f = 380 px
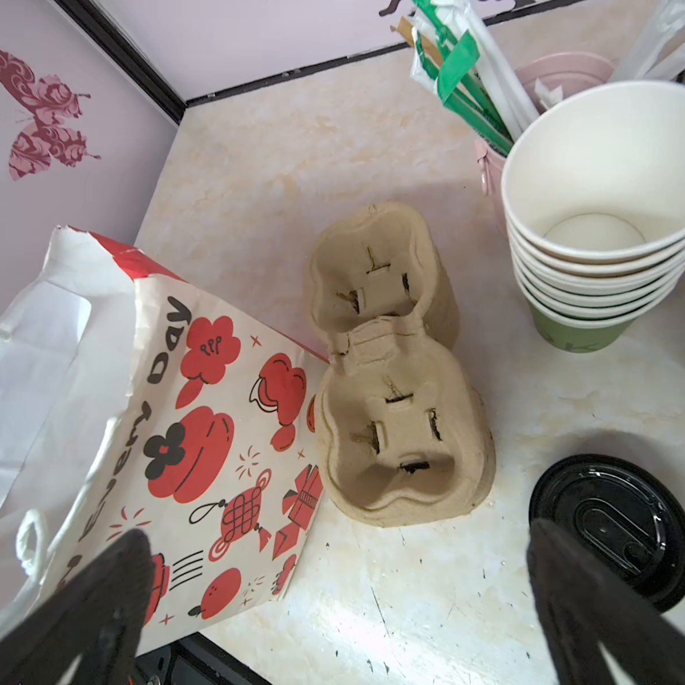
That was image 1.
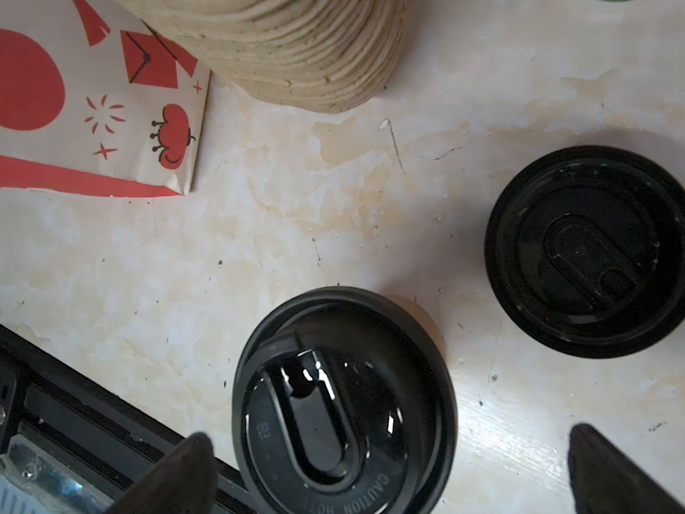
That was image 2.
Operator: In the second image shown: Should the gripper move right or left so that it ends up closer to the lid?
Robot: right
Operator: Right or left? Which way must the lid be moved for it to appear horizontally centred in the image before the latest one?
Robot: left
